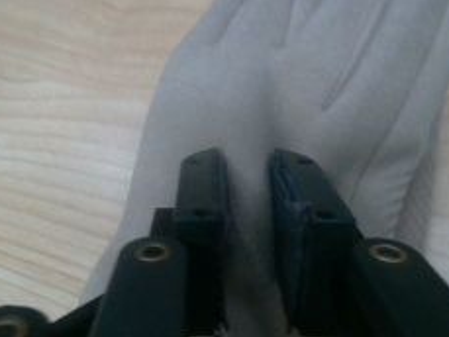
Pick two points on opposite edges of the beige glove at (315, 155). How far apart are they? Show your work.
True size ≈ 8.2 cm
Endpoints: (156, 99), (427, 196)
Apparent size = √((427 − 156)² + (196 − 99)²) = 288 px
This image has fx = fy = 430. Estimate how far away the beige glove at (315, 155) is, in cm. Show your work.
Distance = focal length × true size ÷ apparent size = 430 × 8.2 ÷ 288 = 12.2 cm
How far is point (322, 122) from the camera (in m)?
0.108
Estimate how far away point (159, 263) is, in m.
0.067
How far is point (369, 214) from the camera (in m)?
0.106
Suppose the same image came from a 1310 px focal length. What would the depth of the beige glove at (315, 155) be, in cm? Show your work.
Distance = focal length × true size ÷ apparent size = 1310 × 8.2 ÷ 288 = 37.3 cm
